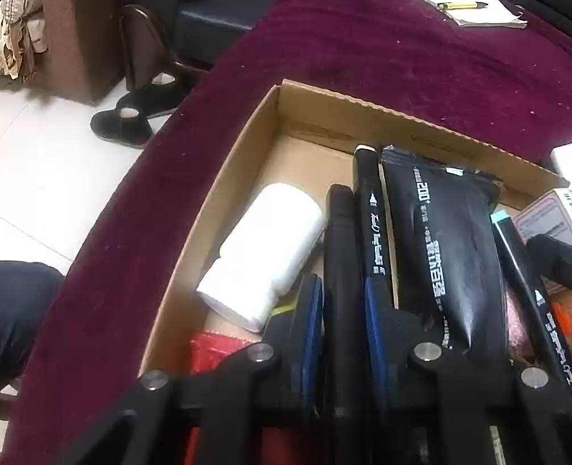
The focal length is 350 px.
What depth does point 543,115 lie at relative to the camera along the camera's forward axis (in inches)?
10.86

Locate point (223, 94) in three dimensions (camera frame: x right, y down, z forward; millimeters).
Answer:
(-43, -90, 216)

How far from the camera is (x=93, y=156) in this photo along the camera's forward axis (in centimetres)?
110.4

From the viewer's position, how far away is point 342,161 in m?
0.203

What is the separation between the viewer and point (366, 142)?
0.194 metres

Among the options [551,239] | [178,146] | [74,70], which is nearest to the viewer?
[551,239]

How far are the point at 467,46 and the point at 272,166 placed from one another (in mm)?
291

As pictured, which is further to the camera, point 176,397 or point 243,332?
point 243,332

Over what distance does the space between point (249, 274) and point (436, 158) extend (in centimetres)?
13.3

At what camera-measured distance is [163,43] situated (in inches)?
40.92

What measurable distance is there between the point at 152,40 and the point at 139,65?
158 mm

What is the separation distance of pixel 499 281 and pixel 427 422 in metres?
0.088

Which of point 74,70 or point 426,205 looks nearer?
point 426,205

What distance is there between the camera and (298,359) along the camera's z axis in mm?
81

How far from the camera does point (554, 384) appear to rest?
0.180 ft

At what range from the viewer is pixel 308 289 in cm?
11.2

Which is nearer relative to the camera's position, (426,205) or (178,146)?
(426,205)

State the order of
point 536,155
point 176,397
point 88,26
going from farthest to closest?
point 88,26, point 536,155, point 176,397

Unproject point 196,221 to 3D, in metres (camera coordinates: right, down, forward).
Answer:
(-0.035, -0.004, 0.134)

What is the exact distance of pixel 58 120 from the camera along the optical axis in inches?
45.33

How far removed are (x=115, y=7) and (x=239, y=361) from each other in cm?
134.5

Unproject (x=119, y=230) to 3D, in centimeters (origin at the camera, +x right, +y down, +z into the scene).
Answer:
(-8.5, 0.1, 16.4)

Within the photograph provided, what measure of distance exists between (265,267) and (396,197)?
0.230ft
